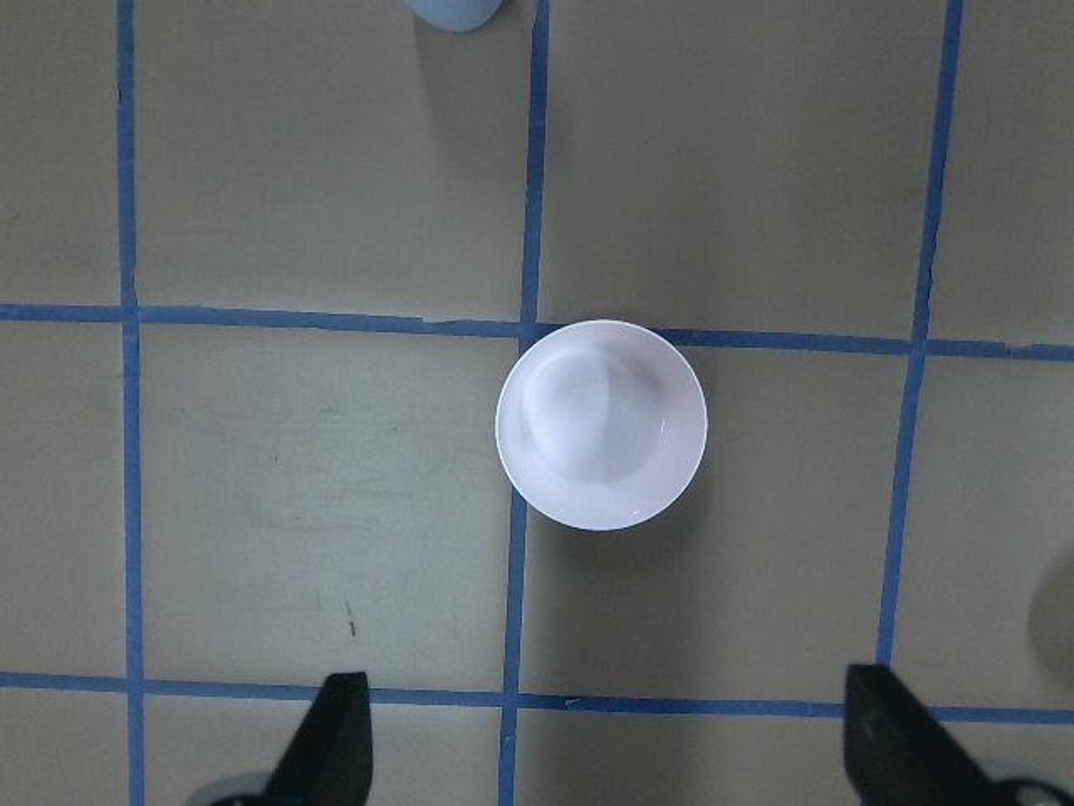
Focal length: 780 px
**Question:** From where this photo was taken, how far away is the pink bowl near <601, 423>? (Unit: m)
**Answer:** 0.48

**Question:** Looking at the picture, what's the actual width of the pink bowl near <601, 423>? (Unit: m)
**Answer:** 0.12

